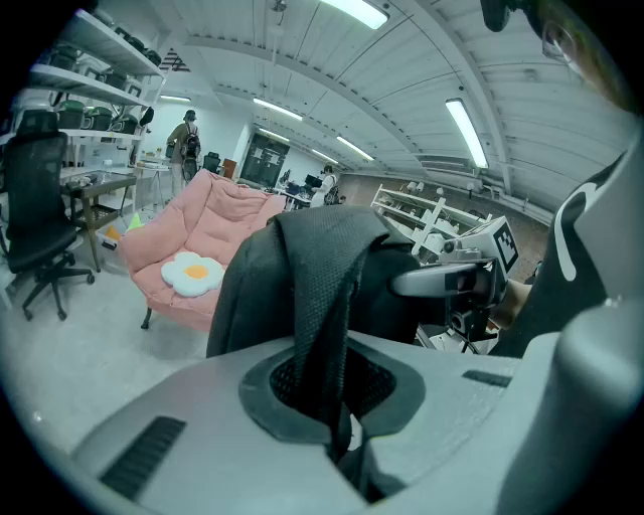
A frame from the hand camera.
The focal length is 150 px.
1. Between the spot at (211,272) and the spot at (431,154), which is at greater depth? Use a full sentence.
Of the spot at (211,272) and the spot at (431,154), the more distant from the viewpoint is the spot at (431,154).
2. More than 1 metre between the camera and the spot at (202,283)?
No
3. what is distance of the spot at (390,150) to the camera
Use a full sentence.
The camera sees the spot at (390,150) at a depth of 3.52 metres.
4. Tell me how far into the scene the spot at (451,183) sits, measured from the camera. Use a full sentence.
The spot at (451,183) lies at roughly 2.78 metres from the camera.
